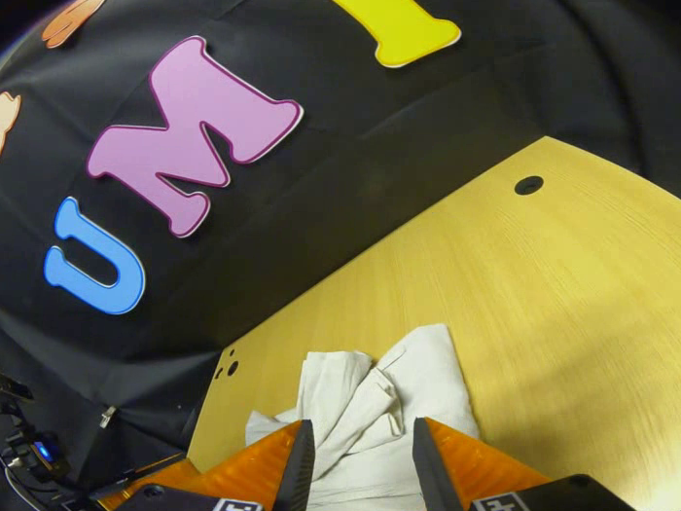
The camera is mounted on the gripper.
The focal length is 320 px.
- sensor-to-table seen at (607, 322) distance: 7.9 inches
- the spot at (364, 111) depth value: 18.7 inches
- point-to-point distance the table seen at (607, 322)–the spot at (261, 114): 22.0 inches
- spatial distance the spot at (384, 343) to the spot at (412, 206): 12.9 inches
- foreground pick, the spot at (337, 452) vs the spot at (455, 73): The spot at (337, 452)
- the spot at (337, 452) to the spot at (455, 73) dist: 26.2 inches
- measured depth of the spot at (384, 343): 16.6 inches
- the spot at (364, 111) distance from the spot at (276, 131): 5.9 inches
